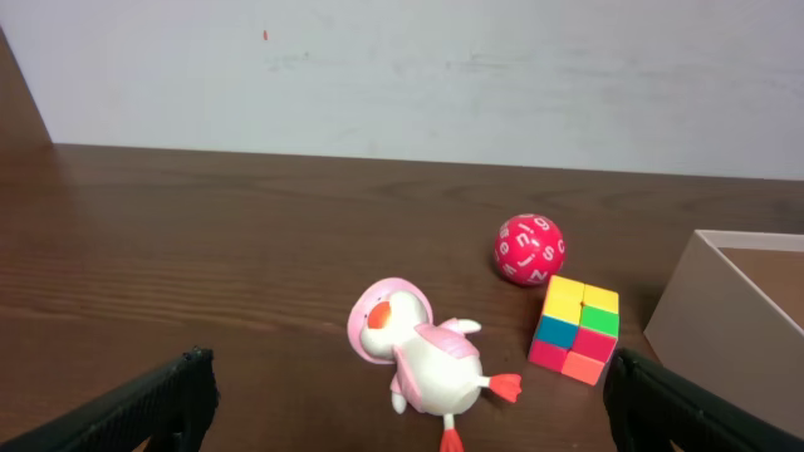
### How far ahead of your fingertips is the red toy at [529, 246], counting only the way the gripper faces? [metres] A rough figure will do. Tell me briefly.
0.23 m or so.

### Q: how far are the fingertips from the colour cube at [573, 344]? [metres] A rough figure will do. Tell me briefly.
0.22 m from the fingertips.

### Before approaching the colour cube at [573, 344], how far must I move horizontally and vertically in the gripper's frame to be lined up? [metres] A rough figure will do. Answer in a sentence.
Move the gripper 0.12 m to the right and 0.12 m down.

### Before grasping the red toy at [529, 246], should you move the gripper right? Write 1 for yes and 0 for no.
1

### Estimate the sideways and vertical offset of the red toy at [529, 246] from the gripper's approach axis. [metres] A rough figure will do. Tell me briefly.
It's 0.10 m to the right and 0.09 m down.

